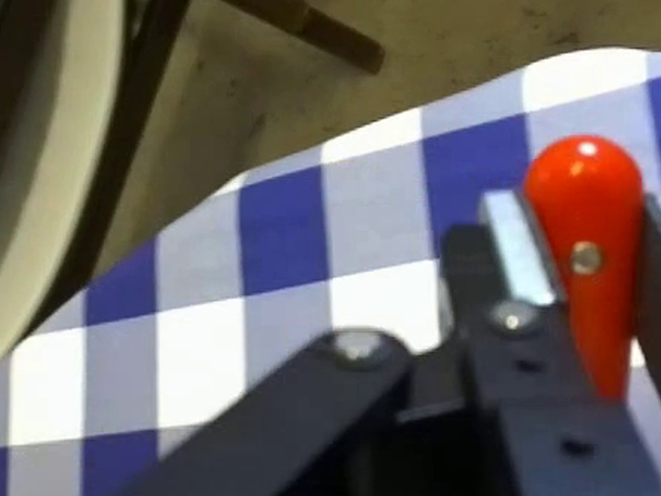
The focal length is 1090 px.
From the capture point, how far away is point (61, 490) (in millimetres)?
460

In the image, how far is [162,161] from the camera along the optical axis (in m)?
1.54

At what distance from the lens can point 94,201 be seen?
3.300 ft

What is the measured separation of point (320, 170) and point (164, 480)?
31.6 centimetres

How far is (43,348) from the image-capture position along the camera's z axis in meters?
0.48

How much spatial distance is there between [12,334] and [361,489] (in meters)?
0.92

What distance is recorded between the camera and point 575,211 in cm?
16.4

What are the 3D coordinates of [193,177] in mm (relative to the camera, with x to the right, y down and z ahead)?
(-187, -99, 1503)

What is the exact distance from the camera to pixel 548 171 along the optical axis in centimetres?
16.6

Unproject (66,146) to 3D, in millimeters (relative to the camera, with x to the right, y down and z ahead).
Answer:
(-240, -94, 999)

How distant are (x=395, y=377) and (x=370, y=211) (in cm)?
28.1

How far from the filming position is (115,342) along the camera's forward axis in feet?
1.50

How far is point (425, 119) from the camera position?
1.278 feet

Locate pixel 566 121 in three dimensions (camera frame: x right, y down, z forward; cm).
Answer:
(7.9, -4.3, 35.7)

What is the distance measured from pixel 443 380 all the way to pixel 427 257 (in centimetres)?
25.6

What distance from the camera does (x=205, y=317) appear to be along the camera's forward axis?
0.43 meters
